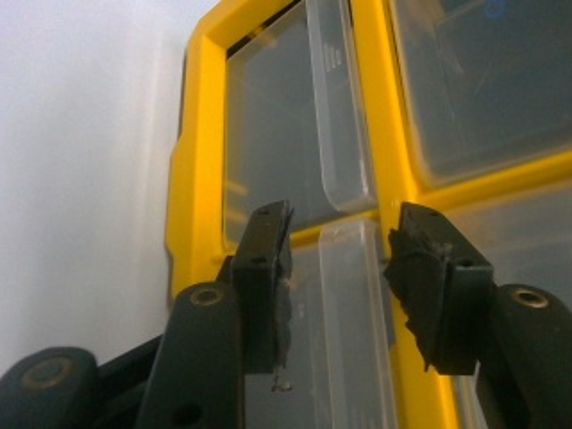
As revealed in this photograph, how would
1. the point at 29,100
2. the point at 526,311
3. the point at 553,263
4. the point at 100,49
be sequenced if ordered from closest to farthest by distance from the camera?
the point at 526,311
the point at 553,263
the point at 29,100
the point at 100,49

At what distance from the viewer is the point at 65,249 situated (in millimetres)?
153

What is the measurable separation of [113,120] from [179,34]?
0.260 feet

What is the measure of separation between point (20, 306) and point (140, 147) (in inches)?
3.37

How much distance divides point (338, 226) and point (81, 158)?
0.11m

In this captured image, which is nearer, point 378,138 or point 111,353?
point 378,138

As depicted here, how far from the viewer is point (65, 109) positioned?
167 mm

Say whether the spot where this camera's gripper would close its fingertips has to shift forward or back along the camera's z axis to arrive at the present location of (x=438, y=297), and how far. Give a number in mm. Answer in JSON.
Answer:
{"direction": "back", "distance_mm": 41}

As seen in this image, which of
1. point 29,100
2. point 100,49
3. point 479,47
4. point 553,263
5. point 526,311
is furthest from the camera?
point 100,49

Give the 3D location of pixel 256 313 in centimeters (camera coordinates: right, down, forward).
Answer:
(-0.6, 1.9, 7.5)

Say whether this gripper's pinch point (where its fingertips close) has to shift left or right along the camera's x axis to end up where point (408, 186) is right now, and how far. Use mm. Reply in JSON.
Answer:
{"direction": "right", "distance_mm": 23}

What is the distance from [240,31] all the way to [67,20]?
8.0cm

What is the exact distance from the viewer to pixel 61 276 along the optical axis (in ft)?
0.49

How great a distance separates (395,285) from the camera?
0.309 feet

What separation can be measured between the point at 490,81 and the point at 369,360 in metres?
0.09

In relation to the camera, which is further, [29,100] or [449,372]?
[29,100]

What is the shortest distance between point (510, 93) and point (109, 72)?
17.1 cm

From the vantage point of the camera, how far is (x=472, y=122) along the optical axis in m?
0.12

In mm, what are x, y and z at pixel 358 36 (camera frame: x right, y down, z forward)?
(28, -68, 146)

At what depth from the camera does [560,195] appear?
95 millimetres

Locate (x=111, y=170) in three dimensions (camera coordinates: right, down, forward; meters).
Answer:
(-0.077, -0.019, 0.176)

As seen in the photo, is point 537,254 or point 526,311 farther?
point 537,254

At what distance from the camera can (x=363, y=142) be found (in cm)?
13.3

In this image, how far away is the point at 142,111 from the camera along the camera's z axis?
0.20 metres

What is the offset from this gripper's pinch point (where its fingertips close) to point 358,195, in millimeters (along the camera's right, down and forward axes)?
(10, -12, 15)

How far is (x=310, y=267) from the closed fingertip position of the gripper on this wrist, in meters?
0.03

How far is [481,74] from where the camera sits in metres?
0.12
